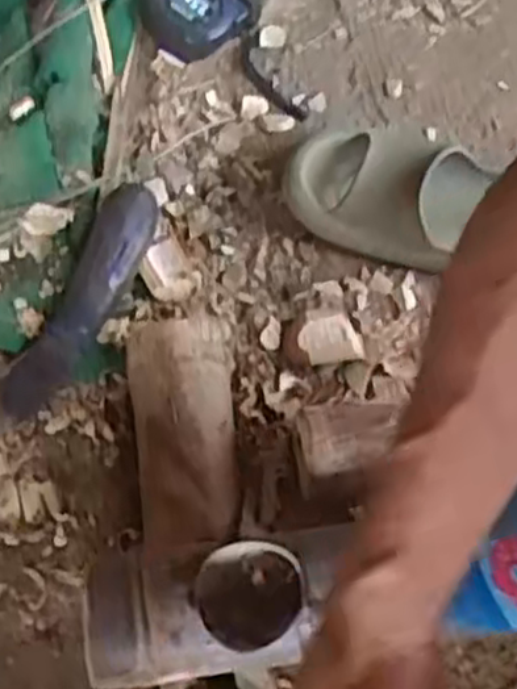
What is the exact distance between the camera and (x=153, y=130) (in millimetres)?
786

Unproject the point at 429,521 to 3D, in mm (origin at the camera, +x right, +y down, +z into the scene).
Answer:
(66, 67, 388)

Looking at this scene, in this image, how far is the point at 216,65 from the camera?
0.831 m

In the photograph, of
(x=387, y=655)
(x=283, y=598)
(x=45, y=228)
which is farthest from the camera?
(x=45, y=228)

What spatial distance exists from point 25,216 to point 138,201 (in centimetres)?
8.9

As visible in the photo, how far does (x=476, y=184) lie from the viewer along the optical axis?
74.8 centimetres

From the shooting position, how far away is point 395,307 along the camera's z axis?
74.5cm

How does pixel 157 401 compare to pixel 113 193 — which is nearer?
pixel 157 401

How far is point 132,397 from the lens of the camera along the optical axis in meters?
0.685

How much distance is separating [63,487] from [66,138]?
0.281 m

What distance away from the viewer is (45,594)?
647 mm

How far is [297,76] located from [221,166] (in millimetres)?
122

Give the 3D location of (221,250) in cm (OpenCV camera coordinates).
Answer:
(-3.0, -7.6, 76.0)

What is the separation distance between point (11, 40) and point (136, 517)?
431 mm

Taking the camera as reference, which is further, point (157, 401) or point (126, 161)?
point (126, 161)

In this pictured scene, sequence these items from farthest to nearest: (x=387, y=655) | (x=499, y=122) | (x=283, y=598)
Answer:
(x=499, y=122), (x=283, y=598), (x=387, y=655)

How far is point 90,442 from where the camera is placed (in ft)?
2.209

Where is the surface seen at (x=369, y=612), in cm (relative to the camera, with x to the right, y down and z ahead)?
(4.1, 9.7, 37.5)

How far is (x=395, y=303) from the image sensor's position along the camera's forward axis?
2.453 ft

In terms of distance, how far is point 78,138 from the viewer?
2.523 ft

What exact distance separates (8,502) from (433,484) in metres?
0.366

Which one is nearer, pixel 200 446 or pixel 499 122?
pixel 200 446

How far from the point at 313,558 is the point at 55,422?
217 millimetres
